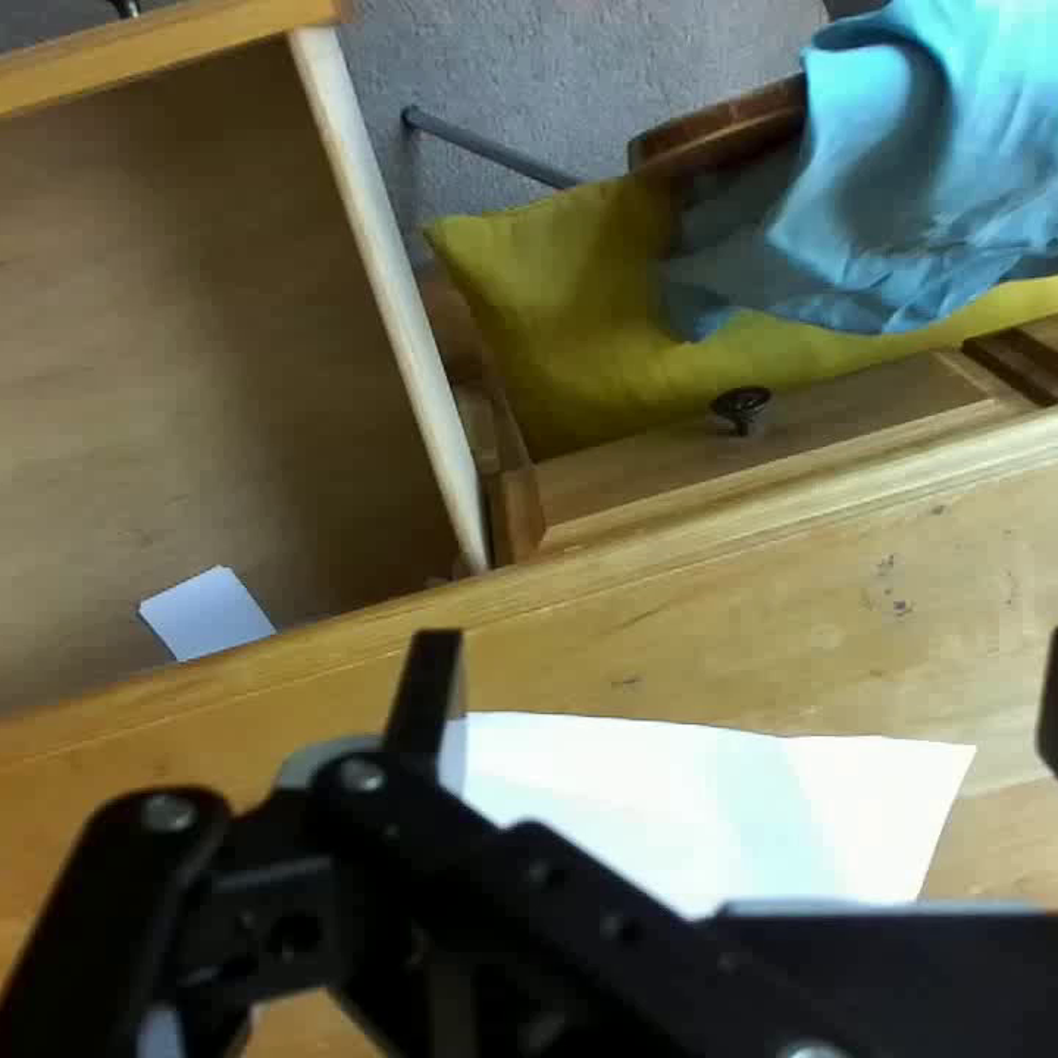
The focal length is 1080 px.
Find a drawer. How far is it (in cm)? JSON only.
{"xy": [53, 354], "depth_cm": 56.2}
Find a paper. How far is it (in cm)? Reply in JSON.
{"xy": [738, 801], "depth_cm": 53.5}
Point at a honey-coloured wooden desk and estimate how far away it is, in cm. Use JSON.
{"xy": [876, 656], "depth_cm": 51.0}
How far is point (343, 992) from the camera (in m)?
0.115
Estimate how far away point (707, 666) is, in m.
0.501
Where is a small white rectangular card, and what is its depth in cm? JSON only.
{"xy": [209, 613], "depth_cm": 63.6}
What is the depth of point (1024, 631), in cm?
51.2
